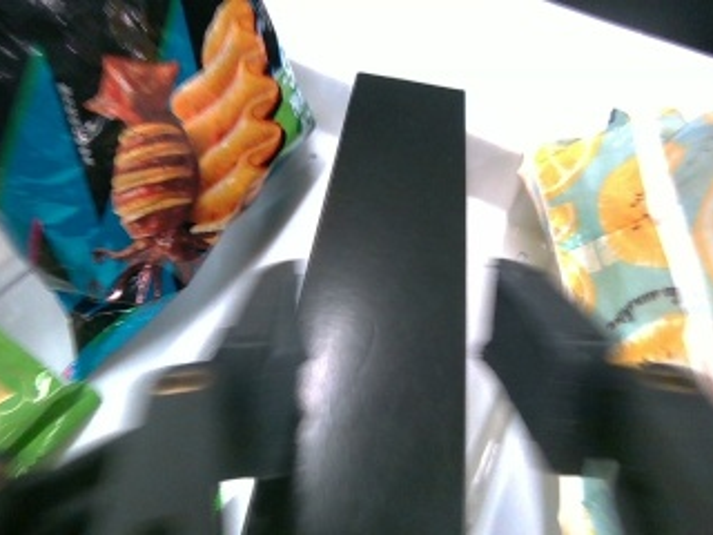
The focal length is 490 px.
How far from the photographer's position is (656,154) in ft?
0.551

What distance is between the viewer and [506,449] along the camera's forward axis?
175mm

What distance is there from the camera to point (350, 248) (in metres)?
0.099

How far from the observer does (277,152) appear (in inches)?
7.70

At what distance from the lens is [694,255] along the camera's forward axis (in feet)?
0.483

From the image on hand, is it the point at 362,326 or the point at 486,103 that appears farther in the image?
the point at 486,103

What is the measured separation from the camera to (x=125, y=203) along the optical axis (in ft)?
0.478

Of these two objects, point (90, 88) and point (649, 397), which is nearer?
point (649, 397)

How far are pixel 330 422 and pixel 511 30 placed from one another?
15.28 inches

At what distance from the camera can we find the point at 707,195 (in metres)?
0.149

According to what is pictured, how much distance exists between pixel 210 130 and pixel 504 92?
22.8cm

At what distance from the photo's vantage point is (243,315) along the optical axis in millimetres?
81

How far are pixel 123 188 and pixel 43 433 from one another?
0.081m

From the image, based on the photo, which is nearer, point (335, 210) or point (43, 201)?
point (335, 210)

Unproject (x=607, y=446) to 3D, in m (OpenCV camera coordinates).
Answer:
(0.035, 0.025, 0.067)

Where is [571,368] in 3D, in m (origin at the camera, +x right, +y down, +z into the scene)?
(0.031, 0.015, 0.070)

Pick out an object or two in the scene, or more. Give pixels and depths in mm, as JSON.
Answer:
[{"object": "flat black box", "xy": [386, 290], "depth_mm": 93}]

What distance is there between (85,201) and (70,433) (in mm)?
77
